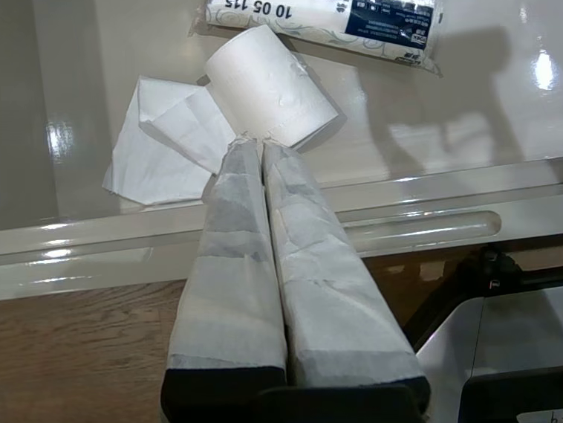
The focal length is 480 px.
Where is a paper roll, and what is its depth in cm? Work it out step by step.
Location: (275, 106)
Endpoints: (226, 42), (301, 141)
Span in the image = √((301 - 226)² + (141 - 42)²) = 124 px
Physical span ≈ 10.1 cm
Depth = focal length · physical span / span in the image = 480 · 10.1 / 124 = 39.1 cm
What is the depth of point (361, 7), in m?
0.389
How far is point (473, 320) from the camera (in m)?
0.562
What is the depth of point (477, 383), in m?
0.560
